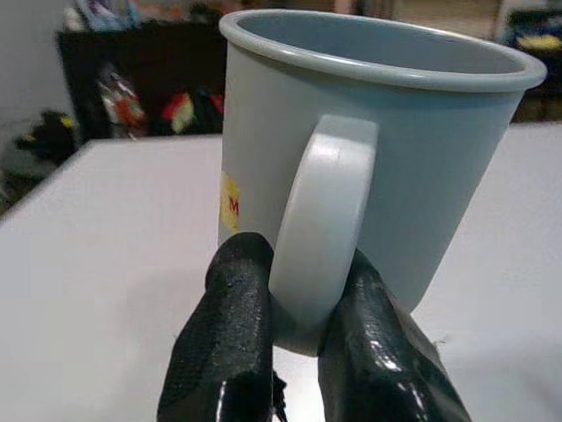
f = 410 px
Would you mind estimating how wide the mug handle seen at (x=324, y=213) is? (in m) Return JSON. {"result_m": 0.013}
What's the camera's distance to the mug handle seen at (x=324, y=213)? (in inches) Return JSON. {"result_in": 2.7}
